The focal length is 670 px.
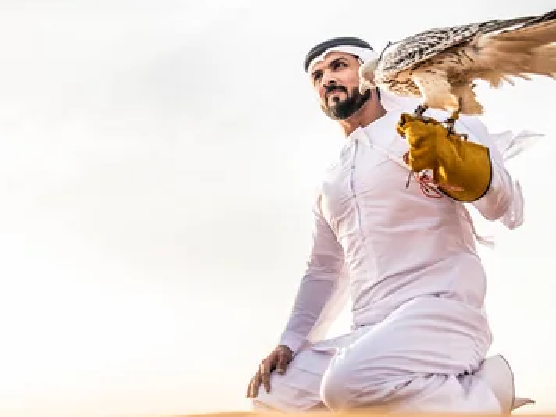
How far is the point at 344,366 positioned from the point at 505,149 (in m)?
1.25

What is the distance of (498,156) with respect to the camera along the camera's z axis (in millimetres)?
2550

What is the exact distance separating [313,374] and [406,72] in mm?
1213

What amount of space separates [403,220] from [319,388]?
0.74 m

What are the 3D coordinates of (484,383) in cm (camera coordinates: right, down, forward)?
(72, 61, 229)

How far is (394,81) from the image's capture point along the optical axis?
2.58 metres

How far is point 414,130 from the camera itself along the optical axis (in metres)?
2.24

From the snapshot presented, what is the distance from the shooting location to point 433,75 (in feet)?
7.95

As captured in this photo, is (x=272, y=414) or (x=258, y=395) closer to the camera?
(x=272, y=414)

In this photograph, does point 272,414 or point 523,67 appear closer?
point 272,414

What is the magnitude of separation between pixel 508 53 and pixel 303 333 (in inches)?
57.6

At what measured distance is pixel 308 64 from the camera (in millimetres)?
3414

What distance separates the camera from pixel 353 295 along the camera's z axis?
281cm

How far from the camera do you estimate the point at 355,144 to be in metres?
3.04

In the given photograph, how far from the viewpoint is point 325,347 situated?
2696mm

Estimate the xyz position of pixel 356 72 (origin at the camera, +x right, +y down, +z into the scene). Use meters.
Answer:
(0.38, -0.66, 3.23)

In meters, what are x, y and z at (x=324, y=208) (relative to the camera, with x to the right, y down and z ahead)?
(0.21, 0.00, 3.03)

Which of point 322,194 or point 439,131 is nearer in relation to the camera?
point 439,131

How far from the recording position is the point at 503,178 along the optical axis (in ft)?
7.84

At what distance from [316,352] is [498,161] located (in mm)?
1040

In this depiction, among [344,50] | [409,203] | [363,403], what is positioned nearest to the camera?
[363,403]

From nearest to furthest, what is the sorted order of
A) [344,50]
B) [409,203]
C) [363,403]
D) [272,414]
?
[272,414] < [363,403] < [409,203] < [344,50]

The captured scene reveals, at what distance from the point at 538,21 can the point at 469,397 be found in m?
1.23
